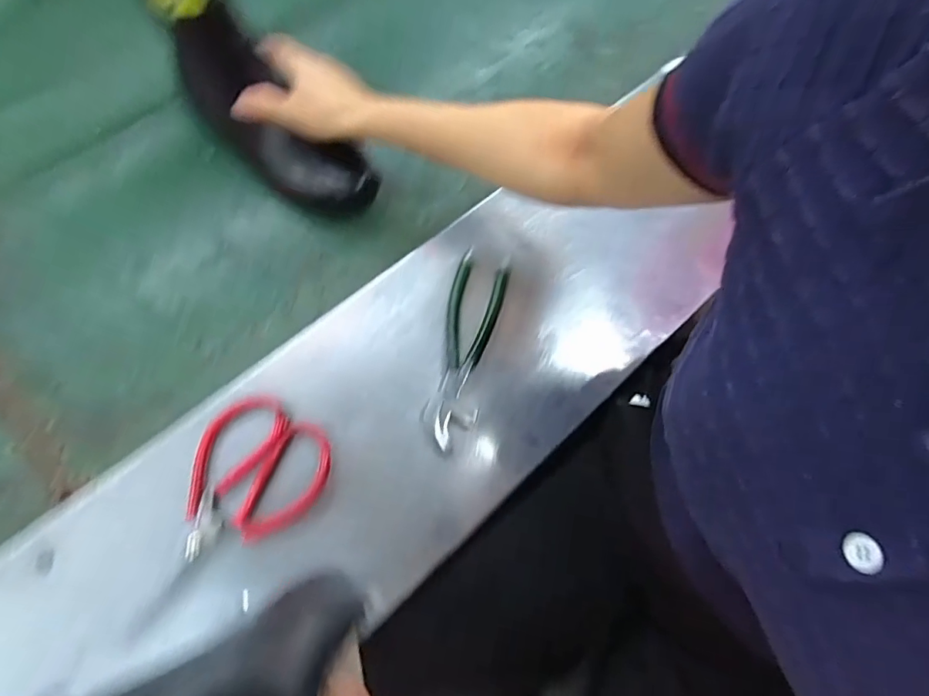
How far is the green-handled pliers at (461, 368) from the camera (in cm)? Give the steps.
Edges: (472, 253), (429, 434)
True size parallel to the image plane ≈ 17.1 cm
Size in pixels = √((472 − 429)² + (434 − 253)²) = 186 px
Focal length ≈ 510 px
Distance from the camera = focal length × true size ÷ size in pixels = 510 × 17.1 ÷ 186 = 46.9 cm
